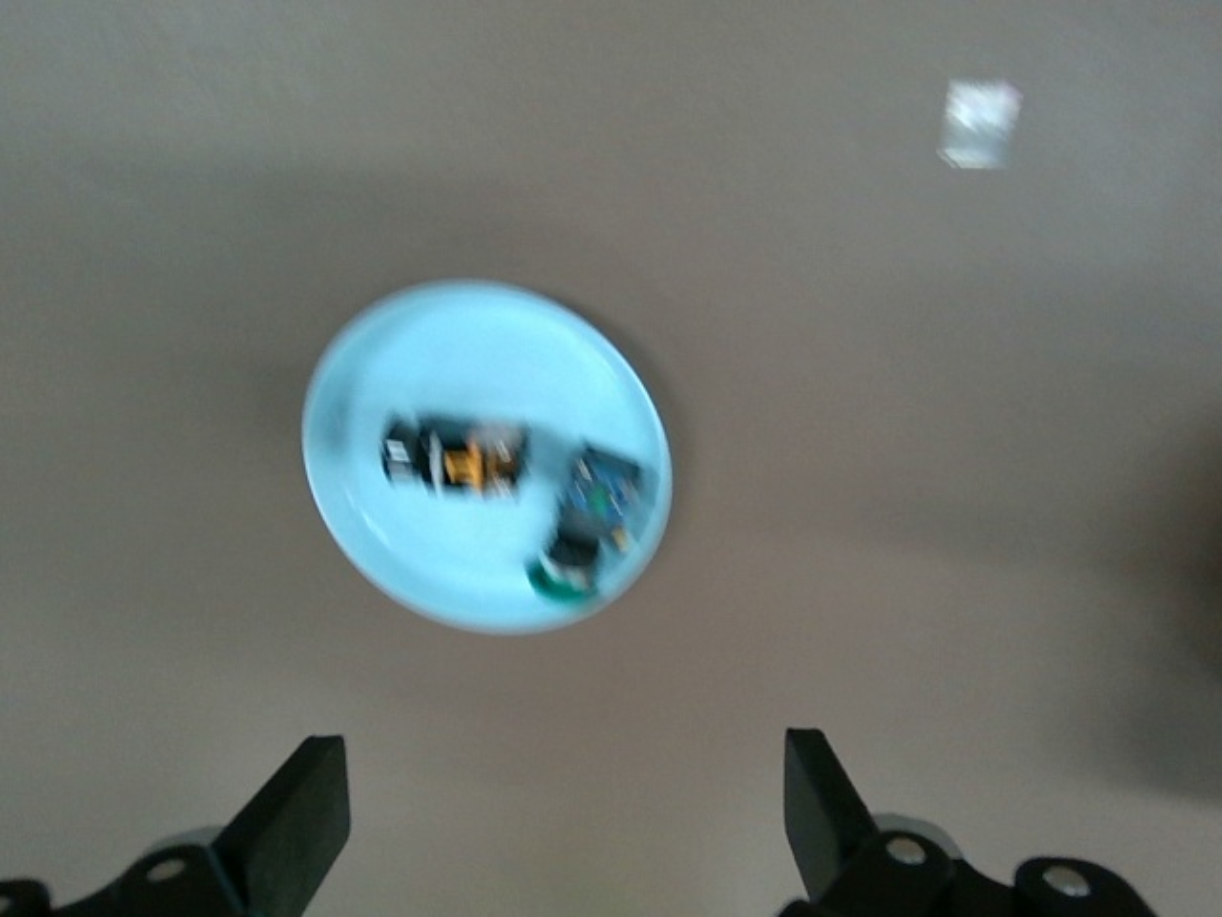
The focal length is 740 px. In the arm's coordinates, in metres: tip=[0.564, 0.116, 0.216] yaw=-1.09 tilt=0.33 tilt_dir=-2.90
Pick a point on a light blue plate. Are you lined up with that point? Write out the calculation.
Light blue plate: at (461, 348)
Going straight down, the gripper lands at: (631, 414)
Gap right in the image ≈ -0.084 m
Gap up in the image ≈ 0.031 m
Image right, in the arm's axes = (cos(yaw), sin(yaw)) = (cos(-1.09), sin(-1.09)) = (0.462, -0.887)
Image up, in the arm's axes = (-sin(yaw), cos(yaw)) = (0.887, 0.462)
Move = gap right * image right + gap up * image up = -0.084 * (0.462, -0.887) + 0.031 * (0.887, 0.462) = (-0.011, 0.089) m
Goal = tip + move = (0.564, 0.116) + (-0.011, 0.089) = (0.553, 0.205) m
Length of the move = sqrt((-0.011)^2 + 0.089^2) = 0.090 m
Lined up (within 0.02 m)? 0.090 >= 0.02, so no
